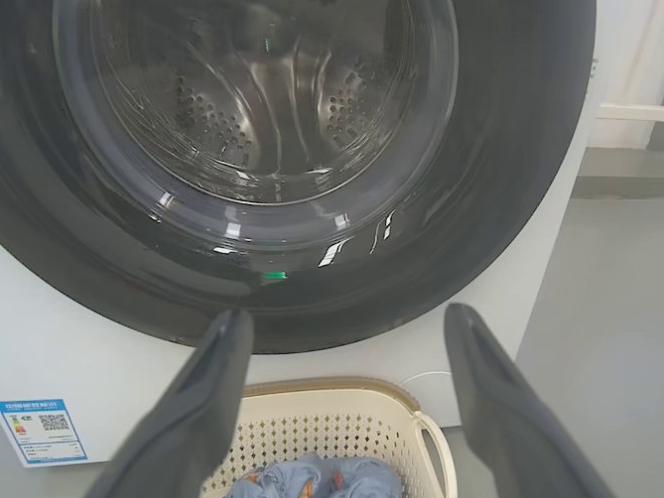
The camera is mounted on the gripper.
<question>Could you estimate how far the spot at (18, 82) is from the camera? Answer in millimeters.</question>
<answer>345 millimeters</answer>
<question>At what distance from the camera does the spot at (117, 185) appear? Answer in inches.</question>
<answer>16.2 inches</answer>
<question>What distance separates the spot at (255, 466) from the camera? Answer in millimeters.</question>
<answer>589 millimeters</answer>
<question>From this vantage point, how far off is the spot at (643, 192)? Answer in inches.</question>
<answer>52.7 inches</answer>
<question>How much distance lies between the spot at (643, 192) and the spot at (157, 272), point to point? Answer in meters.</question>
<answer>1.389 meters</answer>
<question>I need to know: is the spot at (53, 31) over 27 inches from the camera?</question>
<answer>no</answer>
